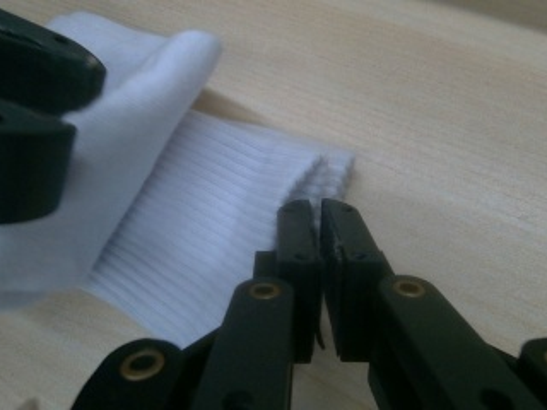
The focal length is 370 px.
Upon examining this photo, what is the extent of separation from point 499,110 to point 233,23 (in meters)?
0.10

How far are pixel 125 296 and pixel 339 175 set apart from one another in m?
0.07

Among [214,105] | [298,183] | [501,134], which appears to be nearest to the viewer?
[298,183]

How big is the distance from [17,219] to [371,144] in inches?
4.09

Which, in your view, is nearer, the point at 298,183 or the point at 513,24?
the point at 298,183

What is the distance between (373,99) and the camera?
12.9 cm

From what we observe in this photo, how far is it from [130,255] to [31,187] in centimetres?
3.3

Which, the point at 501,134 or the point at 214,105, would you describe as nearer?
the point at 501,134

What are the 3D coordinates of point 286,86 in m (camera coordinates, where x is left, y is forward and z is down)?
(-0.005, 0.136, -0.043)

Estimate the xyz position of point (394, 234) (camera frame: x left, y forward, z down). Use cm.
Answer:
(-3.9, 12.0, 1.0)

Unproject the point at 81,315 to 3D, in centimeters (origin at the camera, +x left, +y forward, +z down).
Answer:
(7.0, 13.7, 4.0)

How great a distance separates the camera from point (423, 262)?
117 millimetres

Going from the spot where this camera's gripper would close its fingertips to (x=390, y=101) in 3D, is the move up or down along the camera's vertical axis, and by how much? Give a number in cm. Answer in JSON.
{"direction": "up", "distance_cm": 4.2}

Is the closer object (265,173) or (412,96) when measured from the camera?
(265,173)

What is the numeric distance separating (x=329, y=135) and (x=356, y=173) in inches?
0.65

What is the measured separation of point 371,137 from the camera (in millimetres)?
127

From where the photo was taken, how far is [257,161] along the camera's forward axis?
10.2 centimetres

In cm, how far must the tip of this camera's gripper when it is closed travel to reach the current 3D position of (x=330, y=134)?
3.7

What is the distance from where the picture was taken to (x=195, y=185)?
0.11 m

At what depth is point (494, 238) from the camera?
4.50 inches

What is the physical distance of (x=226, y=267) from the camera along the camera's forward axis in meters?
0.10

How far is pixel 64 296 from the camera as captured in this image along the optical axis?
0.457ft

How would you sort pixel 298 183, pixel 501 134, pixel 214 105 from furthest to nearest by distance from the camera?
pixel 214 105 → pixel 501 134 → pixel 298 183

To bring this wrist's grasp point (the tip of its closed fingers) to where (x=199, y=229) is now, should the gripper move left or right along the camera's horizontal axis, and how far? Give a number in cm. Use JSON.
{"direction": "left", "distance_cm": 3.1}

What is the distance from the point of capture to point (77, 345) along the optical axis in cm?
13.5

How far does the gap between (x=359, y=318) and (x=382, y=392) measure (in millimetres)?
13

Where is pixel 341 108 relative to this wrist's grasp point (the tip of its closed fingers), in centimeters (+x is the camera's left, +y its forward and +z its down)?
(-1.3, 1.8, -4.0)
